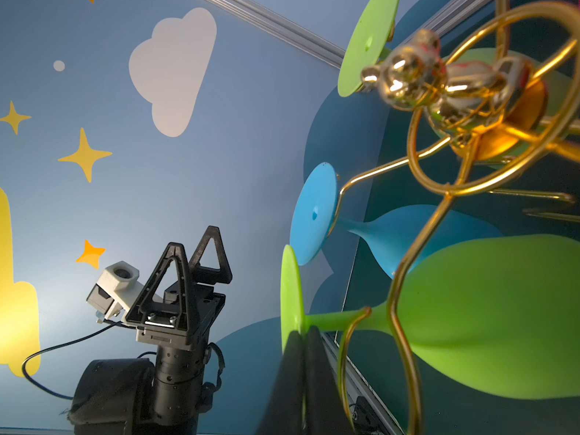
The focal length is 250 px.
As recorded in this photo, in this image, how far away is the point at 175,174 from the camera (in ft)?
2.02

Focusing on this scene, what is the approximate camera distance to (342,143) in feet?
2.33

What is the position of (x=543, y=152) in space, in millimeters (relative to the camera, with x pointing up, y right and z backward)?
(18, 75, -69)

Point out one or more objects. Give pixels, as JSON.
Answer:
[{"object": "lime wine glass", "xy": [515, 322]}, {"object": "gold wine glass rack", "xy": [493, 138]}]

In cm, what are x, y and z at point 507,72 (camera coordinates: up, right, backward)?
(4.6, 7.4, -7.8)

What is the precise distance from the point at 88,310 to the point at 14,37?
1.860ft

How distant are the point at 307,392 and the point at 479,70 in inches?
4.24

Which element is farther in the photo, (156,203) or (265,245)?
(265,245)

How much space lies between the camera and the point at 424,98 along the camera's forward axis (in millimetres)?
82

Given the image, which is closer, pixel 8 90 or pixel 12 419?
pixel 8 90

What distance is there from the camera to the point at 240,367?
0.70 m

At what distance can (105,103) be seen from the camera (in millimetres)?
567

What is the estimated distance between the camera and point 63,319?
23.13 inches

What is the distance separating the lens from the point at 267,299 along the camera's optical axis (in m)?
0.70

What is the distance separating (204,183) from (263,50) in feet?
1.22

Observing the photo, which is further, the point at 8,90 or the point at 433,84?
the point at 8,90

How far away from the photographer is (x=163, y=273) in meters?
0.26

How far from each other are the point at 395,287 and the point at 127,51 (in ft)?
2.42
